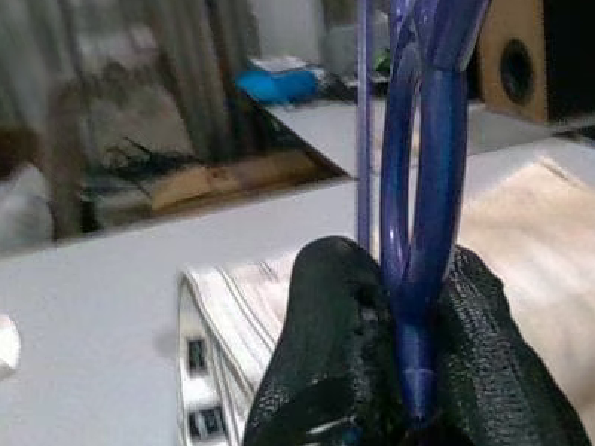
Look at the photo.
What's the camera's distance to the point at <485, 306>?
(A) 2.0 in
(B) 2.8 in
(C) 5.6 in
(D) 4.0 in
(B) 2.8 in

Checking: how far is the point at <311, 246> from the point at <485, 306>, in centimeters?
2.8 cm

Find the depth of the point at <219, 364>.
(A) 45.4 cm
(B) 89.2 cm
(A) 45.4 cm

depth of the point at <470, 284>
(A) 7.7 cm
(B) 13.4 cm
(A) 7.7 cm

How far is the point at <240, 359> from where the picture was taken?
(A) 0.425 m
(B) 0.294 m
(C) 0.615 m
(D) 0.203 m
(A) 0.425 m

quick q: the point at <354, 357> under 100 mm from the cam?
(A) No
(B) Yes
(B) Yes

